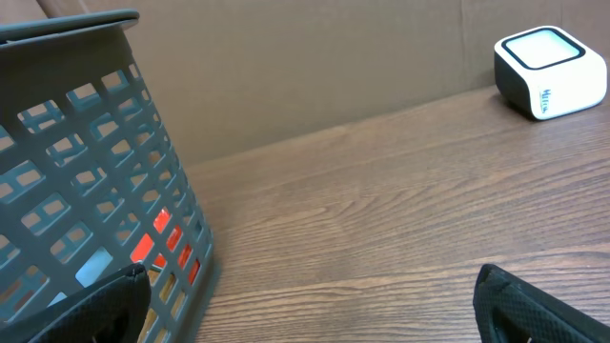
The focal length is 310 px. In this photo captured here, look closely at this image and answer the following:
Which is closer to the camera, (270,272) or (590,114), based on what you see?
(270,272)

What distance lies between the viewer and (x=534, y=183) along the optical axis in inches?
12.78

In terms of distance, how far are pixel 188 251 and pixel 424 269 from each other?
0.22 meters

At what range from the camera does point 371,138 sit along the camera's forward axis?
20.82 inches

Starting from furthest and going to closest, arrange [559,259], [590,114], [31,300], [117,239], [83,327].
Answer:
1. [590,114]
2. [559,259]
3. [117,239]
4. [31,300]
5. [83,327]

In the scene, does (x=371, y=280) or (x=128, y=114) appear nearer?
(x=128, y=114)

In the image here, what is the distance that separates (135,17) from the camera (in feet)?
0.83

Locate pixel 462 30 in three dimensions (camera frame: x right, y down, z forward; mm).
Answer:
(262, -240, 515)

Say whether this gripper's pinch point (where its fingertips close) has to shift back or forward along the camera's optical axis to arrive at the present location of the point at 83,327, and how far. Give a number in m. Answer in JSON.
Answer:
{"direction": "back", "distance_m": 0.029}

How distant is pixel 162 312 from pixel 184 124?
1.714 ft

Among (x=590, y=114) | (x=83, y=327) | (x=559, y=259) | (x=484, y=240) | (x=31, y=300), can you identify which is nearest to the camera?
(x=83, y=327)

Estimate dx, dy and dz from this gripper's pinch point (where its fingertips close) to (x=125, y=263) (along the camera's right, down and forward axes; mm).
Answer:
(-128, 31, 123)

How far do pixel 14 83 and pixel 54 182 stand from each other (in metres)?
0.06

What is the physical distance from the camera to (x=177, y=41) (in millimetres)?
600

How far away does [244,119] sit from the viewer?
0.66 meters

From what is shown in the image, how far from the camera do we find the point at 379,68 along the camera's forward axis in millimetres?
568

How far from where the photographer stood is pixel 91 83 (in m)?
0.22

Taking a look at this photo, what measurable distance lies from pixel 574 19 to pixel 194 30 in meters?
0.64

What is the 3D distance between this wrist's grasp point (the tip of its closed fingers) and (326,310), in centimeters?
20.6

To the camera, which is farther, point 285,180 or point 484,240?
point 285,180

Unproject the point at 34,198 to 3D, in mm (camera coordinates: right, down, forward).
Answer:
(-149, 14, 168)

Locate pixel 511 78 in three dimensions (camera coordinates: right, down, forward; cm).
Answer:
(28.7, -13.2, 43.0)

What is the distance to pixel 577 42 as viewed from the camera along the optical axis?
1.344ft

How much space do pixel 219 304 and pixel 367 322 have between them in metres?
0.16

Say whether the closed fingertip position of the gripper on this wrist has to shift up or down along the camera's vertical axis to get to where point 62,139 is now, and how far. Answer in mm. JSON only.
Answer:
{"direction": "up", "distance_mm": 54}

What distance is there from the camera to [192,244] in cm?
30.2

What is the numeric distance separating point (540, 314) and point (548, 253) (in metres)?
0.25
